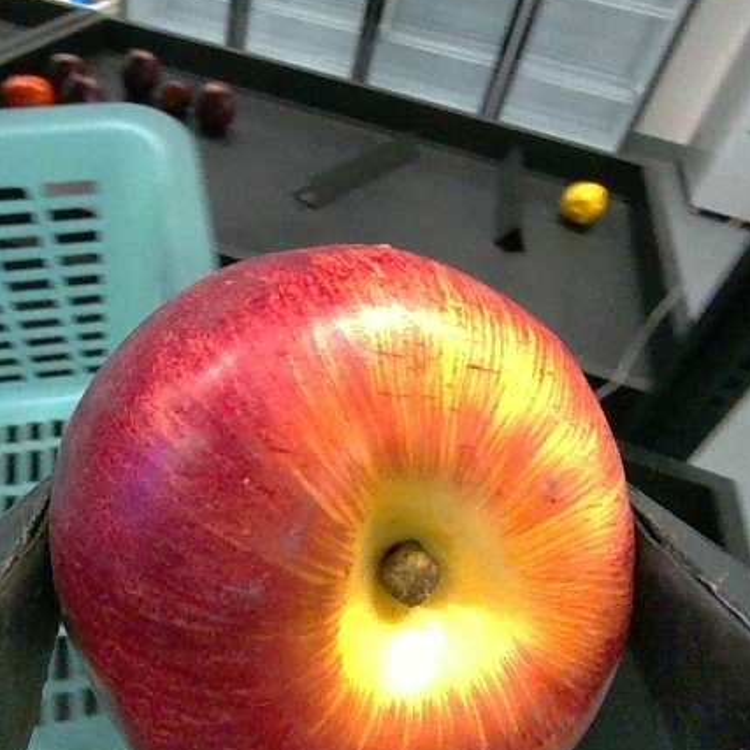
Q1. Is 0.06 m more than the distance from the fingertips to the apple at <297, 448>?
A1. yes

